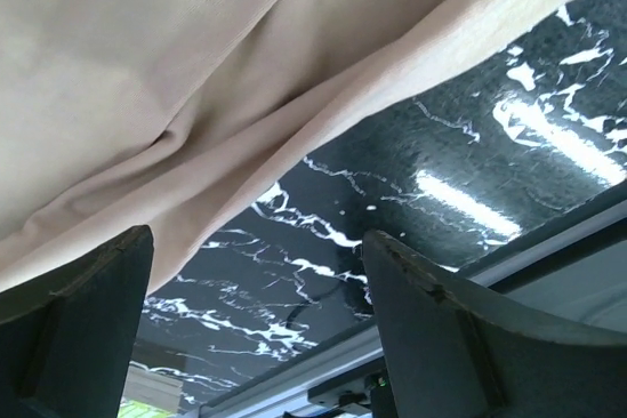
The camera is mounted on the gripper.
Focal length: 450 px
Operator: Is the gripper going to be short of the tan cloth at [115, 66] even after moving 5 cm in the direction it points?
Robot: Yes.
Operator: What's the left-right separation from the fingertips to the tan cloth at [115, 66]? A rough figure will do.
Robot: Best guess: 6 cm to the left.
